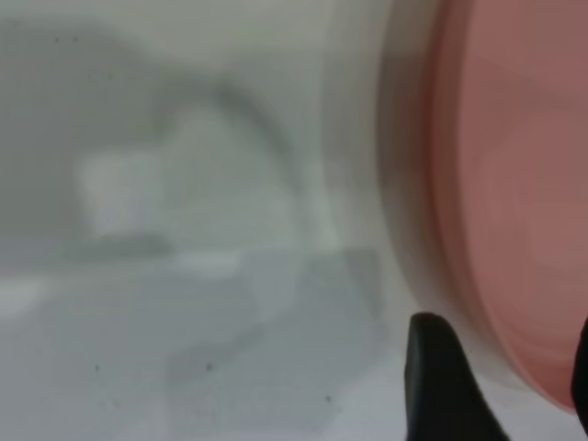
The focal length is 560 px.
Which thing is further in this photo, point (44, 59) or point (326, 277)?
point (326, 277)

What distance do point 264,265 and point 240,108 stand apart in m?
0.043

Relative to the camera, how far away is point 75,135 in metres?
0.130

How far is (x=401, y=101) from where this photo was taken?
0.552 ft

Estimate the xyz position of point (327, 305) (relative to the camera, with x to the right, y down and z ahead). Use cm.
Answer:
(0.8, 2.3, 16.7)

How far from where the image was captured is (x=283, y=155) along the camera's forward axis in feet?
0.506

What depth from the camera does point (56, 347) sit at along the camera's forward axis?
135mm

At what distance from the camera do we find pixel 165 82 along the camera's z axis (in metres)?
0.137

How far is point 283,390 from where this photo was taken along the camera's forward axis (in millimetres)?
164

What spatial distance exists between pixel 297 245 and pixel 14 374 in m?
0.077

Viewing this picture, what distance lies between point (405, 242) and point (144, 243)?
8.0cm

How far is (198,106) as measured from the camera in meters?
0.142

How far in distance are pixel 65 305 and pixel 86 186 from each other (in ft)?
0.094

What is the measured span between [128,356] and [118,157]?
50 mm

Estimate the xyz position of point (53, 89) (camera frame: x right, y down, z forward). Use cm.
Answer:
(-5.5, -3.1, 12.7)

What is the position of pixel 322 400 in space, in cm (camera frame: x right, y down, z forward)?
(0.7, 5.2, 17.1)

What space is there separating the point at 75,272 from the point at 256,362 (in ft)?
0.181

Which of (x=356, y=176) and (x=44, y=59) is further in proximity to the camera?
(x=356, y=176)

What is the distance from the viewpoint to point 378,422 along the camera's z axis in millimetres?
181

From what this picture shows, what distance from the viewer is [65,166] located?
13.0cm
